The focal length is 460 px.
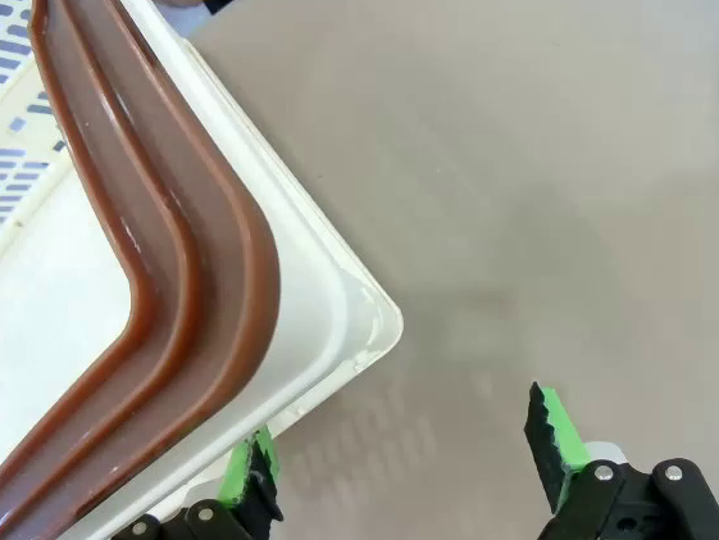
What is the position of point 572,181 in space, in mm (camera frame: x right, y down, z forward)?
(119, -50, 239)

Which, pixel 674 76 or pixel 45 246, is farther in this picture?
pixel 45 246

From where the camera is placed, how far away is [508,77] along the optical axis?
0.831ft

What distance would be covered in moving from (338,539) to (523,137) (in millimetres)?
252

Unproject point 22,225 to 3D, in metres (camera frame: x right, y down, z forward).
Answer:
(-0.265, -0.037, 0.296)

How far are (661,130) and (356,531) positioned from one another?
29.8 centimetres

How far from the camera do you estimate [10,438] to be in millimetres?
280

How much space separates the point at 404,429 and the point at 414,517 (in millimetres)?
52

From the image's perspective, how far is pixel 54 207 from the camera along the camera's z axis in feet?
0.975

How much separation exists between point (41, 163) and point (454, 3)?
30.2 cm

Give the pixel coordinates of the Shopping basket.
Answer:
(338, 318)

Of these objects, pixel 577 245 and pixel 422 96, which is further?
pixel 422 96

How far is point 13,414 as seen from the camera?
11.12 inches

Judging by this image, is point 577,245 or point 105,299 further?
point 105,299

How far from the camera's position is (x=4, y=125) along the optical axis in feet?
0.719

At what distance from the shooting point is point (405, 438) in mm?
236

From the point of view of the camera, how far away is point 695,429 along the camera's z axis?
0.205 meters

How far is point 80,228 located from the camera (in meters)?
0.290
